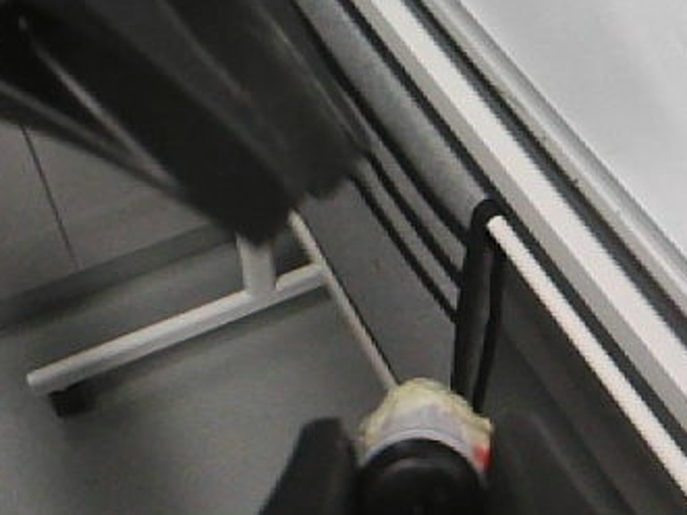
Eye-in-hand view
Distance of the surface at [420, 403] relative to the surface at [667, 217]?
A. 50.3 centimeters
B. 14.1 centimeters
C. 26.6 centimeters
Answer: C
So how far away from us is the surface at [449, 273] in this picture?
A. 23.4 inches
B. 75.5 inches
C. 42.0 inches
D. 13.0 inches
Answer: A
